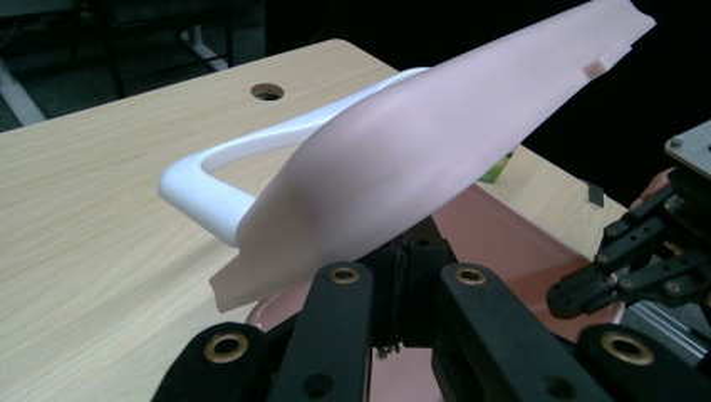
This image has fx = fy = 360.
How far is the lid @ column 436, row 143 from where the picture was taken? about 7.8 centimeters
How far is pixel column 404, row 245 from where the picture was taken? about 8.6 centimeters
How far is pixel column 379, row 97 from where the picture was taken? about 7.8 centimeters
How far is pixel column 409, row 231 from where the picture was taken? about 9.0 centimeters
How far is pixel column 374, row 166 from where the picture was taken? about 7.6 centimeters
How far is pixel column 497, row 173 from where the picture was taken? about 49.6 centimeters
